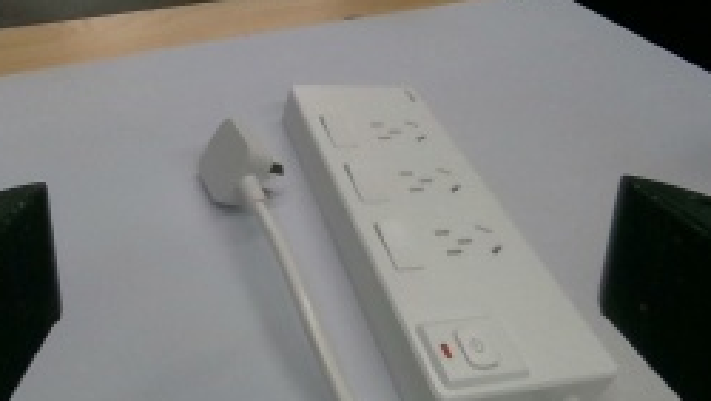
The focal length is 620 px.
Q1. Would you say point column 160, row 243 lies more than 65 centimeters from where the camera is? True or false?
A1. false

